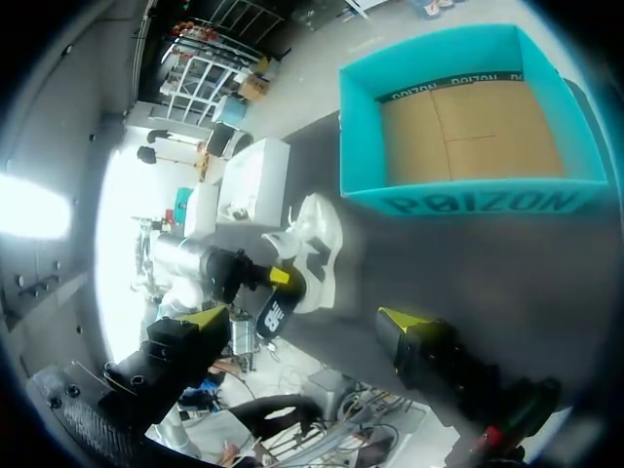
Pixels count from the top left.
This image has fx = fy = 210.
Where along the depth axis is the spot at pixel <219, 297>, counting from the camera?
39.4 cm

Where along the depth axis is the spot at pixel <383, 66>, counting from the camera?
28.0 cm

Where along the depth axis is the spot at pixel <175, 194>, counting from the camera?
375.2 cm

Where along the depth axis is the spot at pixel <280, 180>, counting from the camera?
65.6 cm

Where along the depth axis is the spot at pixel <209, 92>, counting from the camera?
307.9 cm

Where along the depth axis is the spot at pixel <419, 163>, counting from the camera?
34.0 cm

